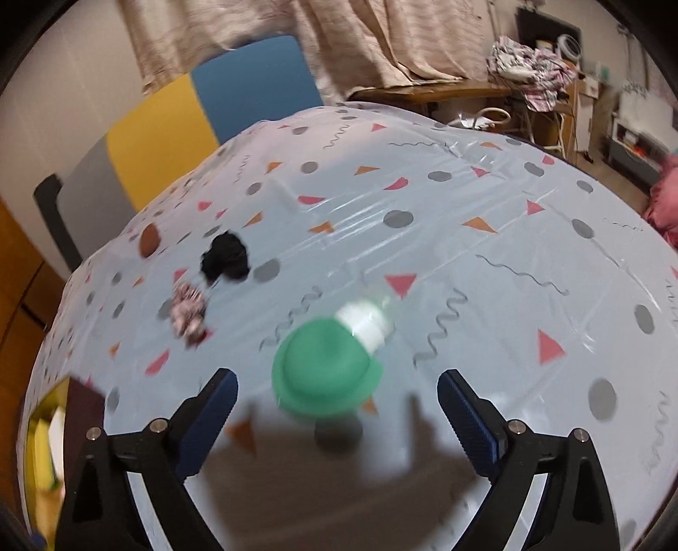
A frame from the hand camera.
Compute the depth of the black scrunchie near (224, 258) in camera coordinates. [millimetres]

The black scrunchie near (224, 258) sits about 235 mm away.

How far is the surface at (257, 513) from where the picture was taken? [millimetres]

It's about 118 mm away.

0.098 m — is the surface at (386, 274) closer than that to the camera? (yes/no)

no

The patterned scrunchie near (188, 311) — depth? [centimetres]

The camera is 21.3 cm from the patterned scrunchie near (188, 311).

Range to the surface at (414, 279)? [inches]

Its depth is about 8.0 in.

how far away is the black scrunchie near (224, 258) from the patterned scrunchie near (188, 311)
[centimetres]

It's about 6.2 cm.

